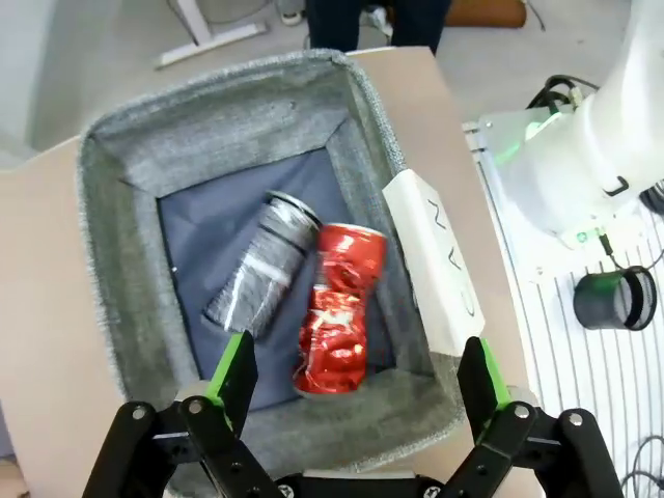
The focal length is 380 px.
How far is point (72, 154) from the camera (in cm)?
34.8
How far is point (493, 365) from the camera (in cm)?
11.3
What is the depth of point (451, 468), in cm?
28.9
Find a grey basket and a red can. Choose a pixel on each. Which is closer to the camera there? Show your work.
Grey basket: pixel (252, 114), depth ≈ 29.8 cm
Red can: pixel (333, 332), depth ≈ 25.6 cm
Depths: 25.6 < 29.8
Closer to the camera: red can
